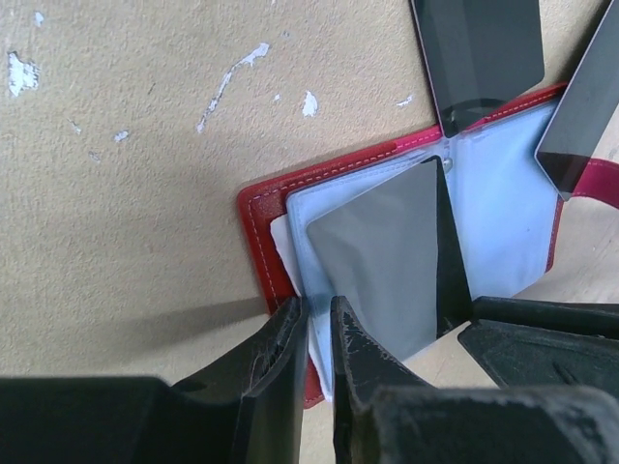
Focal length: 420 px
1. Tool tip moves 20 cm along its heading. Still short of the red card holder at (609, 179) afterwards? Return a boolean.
False
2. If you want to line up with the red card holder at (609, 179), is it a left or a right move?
right
